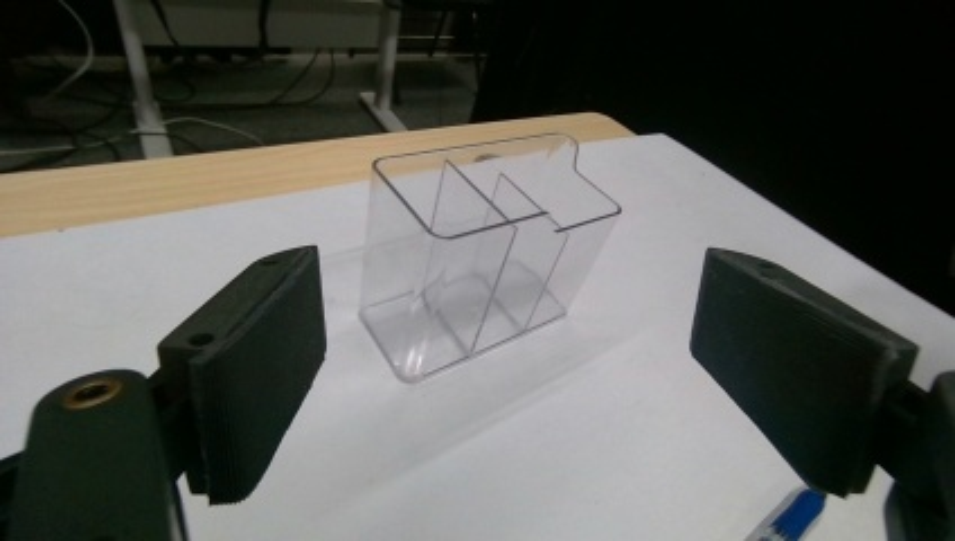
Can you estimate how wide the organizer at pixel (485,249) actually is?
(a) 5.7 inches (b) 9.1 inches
(a)
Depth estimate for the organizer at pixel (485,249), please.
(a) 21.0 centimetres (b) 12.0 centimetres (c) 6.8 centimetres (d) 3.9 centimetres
(a)
